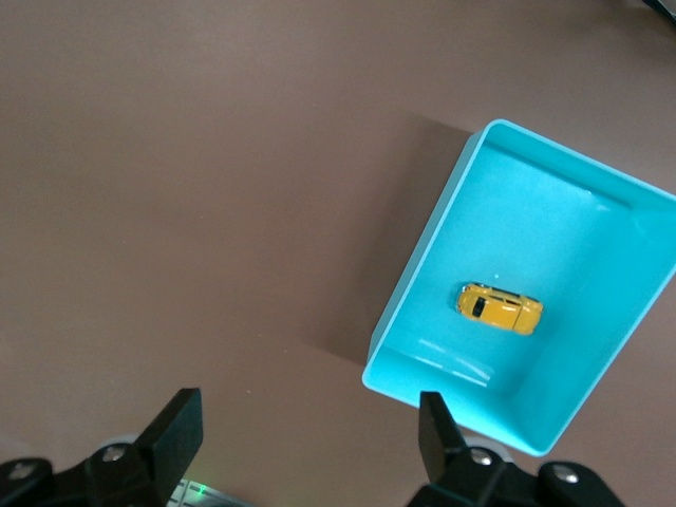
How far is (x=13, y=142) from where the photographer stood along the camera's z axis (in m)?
0.525

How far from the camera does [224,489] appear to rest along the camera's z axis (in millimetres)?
653

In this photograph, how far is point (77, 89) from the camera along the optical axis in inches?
19.77

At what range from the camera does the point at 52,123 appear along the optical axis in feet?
1.691

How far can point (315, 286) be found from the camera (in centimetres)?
54.8

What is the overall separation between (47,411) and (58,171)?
38.2cm

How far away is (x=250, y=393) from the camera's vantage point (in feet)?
1.970

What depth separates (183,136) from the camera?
508 mm

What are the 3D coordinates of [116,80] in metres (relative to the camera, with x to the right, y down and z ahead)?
(-0.274, -0.214, 0.496)

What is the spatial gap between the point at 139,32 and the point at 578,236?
1.927 feet

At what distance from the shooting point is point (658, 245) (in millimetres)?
438

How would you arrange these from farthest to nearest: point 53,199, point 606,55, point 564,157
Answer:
point 53,199 → point 606,55 → point 564,157

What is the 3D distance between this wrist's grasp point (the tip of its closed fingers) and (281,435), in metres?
0.506

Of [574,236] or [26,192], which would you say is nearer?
[574,236]

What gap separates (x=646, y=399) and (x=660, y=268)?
24.2 cm

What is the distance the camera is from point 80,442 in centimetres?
64.9

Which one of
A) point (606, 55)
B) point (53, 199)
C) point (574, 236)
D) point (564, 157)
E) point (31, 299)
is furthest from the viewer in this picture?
point (31, 299)

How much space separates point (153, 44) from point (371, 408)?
554 mm

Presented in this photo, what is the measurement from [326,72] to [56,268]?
0.458 m

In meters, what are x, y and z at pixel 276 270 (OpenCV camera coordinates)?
(-0.086, 0.021, 0.546)

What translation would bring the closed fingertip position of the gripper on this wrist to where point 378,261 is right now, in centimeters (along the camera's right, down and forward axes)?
(6.0, -5.2, 37.0)

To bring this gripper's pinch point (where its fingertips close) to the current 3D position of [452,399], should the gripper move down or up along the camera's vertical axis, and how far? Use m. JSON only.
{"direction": "down", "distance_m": 0.120}

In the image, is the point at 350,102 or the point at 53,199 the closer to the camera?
the point at 350,102

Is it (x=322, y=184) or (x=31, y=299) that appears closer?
(x=322, y=184)

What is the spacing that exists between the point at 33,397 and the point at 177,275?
33.1cm

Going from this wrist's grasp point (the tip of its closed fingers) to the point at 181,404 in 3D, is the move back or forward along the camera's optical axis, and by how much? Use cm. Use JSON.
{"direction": "back", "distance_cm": 2.8}

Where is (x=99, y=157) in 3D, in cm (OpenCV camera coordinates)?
(-31.0, -12.6, 52.3)
